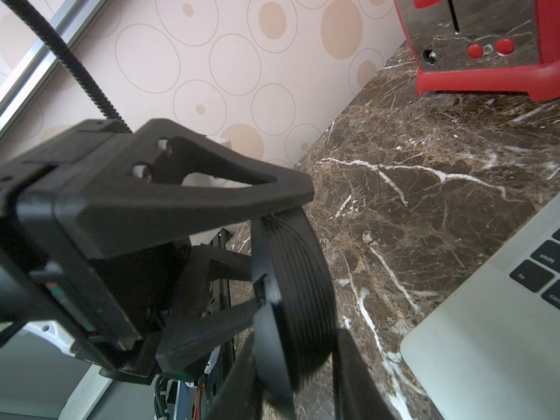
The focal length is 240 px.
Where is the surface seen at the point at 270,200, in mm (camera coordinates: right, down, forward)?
(-3, -3, 91)

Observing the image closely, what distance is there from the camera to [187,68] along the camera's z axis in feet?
1.561

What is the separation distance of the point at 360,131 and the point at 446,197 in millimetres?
222

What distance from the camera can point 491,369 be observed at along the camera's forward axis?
5.40 inches

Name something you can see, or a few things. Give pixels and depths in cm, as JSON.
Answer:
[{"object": "laptop", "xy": [509, 345], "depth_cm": 13.6}]

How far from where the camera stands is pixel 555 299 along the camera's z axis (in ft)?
0.429

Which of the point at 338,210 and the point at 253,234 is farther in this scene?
the point at 338,210

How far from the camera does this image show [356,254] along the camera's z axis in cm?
27.0

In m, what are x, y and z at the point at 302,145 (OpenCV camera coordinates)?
(0.061, -0.153, 0.593)

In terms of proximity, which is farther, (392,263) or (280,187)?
(392,263)

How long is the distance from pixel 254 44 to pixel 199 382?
55.9 centimetres

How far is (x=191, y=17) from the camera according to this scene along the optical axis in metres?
0.447

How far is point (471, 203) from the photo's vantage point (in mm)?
205

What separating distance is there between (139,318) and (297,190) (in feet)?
0.274

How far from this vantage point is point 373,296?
0.226 metres

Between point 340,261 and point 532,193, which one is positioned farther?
point 340,261

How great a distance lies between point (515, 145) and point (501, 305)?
148mm

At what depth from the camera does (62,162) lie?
0.080 meters
